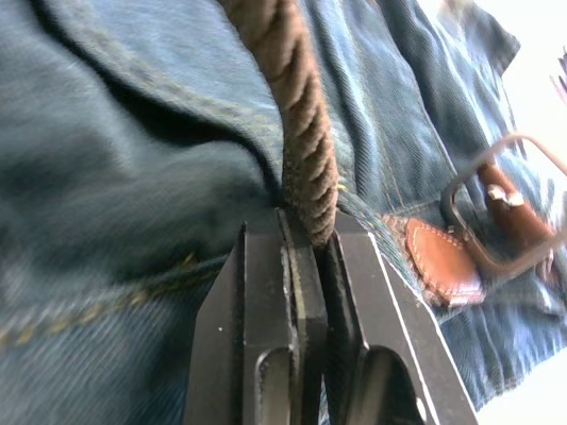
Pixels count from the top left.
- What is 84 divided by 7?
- Twelve
- what depth is the spot at pixel (293, 94) at
- Around 6.0 cm.
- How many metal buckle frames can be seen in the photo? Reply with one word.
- One
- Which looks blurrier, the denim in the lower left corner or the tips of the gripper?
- The denim in the lower left
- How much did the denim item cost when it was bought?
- Can't tell from the photo
